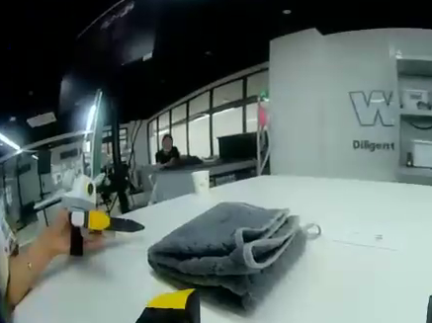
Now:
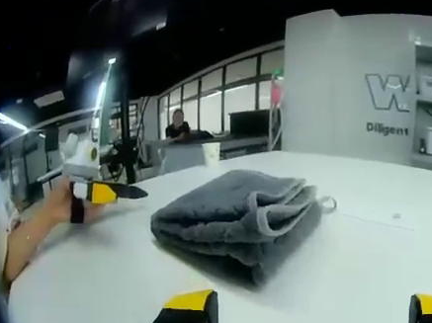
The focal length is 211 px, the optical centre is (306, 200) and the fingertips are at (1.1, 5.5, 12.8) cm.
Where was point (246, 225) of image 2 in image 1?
[234, 260]
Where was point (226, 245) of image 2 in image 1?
[218, 277]
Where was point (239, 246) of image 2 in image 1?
[230, 278]
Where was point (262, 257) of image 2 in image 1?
[251, 286]
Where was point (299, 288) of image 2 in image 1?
[286, 313]
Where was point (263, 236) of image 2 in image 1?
[250, 269]
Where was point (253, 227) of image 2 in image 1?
[240, 261]
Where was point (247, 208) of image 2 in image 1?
[234, 244]
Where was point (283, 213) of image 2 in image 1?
[268, 246]
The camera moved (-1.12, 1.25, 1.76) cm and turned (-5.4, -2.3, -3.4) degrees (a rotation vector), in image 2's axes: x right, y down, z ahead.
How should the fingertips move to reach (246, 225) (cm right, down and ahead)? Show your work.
Match in image 1: (234, 260)
Lens distortion: small
Without the rotation = (234, 260) rotated by (5.4, 2.3, 3.4) degrees = (242, 234)
Disparity in y = 234 - 225 = 9 px, too small to triangulate
Depth by eye ≈ 15.6 cm
Right of the camera ≈ -4.6 cm
Down from the camera ≈ 1.9 cm
From the fingertips = (right, down, depth) - fingertips = (-4.6, 1.9, 15.6) - (1.1, 5.5, 12.8) = (-5.7, -3.6, 2.8) cm
Between the fingers? no
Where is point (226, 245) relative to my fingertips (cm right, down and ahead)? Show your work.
Match in image 1: (218, 277)
Lens distortion: too large to triangulate
Depth by eye ≈ 17.2 cm
Right of the camera ≈ -6.9 cm
Down from the camera ≈ 3.9 cm
From the fingertips = (right, down, depth) - fingertips = (-6.9, 3.9, 17.2) - (1.1, 5.5, 12.8) = (-8.0, -1.6, 4.4) cm
Between the fingers? no
